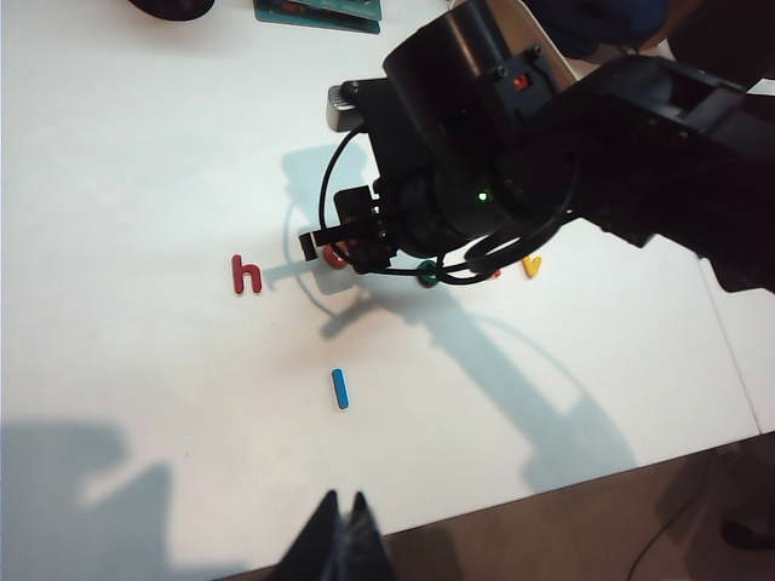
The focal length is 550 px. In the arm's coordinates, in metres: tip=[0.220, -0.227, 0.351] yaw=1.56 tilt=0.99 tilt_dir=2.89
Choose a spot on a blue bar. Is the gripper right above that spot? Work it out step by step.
Blue bar: at (340, 387)
Where the gripper would land: (213, 541)
Error right in the picture ~ 0.078 m
Error up in the picture ~ 0.112 m
Picture right, in the arm's axes = (cos(yaw), sin(yaw)) = (cos(1.56), sin(1.56)) = (0.011, 1.000)
Picture up, in the arm's axes = (-sin(yaw), cos(yaw)) = (-1.000, 0.011)
Move = error right * picture right + error up * picture up = 0.078 * (0.011, 1.000) + 0.112 * (-1.000, 0.011) = (-0.111, 0.079) m
New position = tip + move = (0.220, -0.227) + (-0.111, 0.079) = (0.109, -0.148) m
Length of the move = sqrt((-0.111)**2 + 0.079**2) = 0.136 m
Lined up (within 0.02 m)? 0.136 >= 0.02, so no
